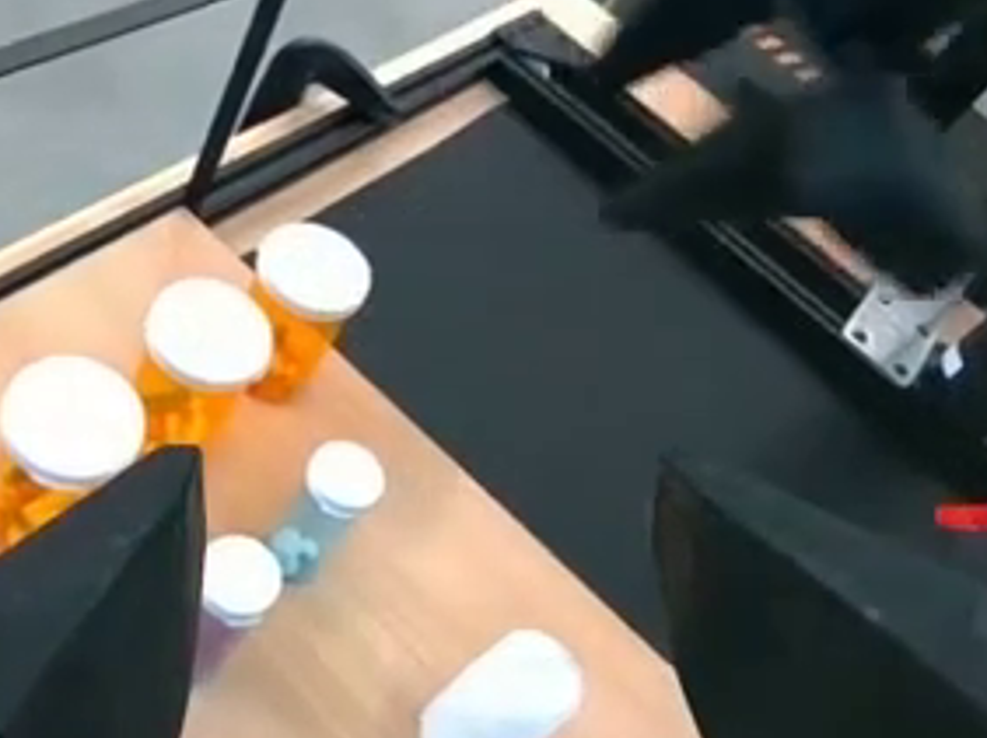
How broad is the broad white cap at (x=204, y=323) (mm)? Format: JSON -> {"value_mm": 45}
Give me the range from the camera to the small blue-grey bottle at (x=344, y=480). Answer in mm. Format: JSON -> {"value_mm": 385}
